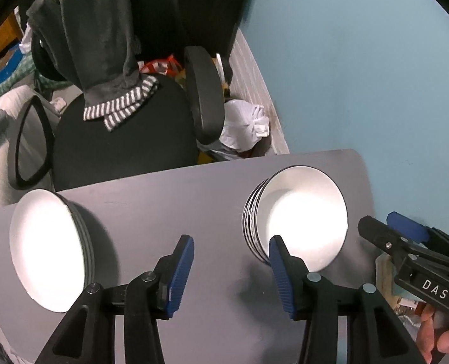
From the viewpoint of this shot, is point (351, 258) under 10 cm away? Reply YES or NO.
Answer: NO
